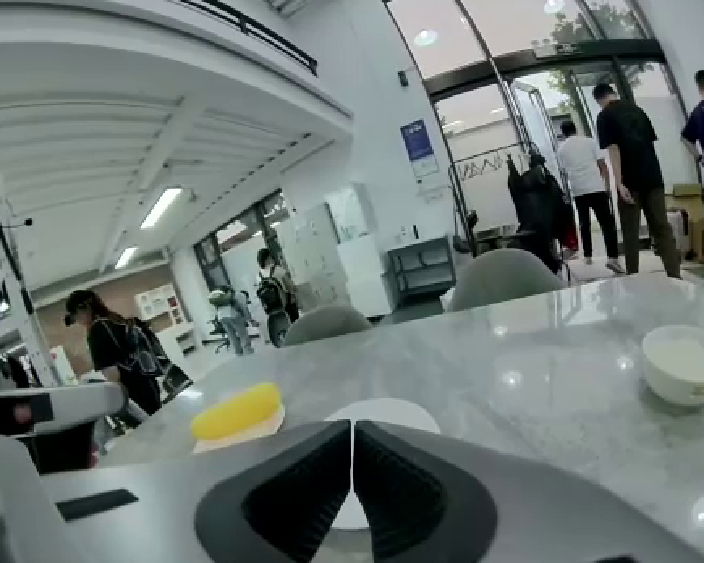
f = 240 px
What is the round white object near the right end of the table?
It is a white bowl.
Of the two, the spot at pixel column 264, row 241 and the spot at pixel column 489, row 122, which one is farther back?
The spot at pixel column 264, row 241 is further away.
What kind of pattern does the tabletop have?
The tabletop has a grey, marble-like pattern.
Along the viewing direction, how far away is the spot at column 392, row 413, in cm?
The spot at column 392, row 413 sits about 26 cm away.
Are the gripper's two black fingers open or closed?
The two black fingers are closed, with their tips together.
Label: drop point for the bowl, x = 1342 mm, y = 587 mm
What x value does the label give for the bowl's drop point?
The label gives an x value of 1342 mm.
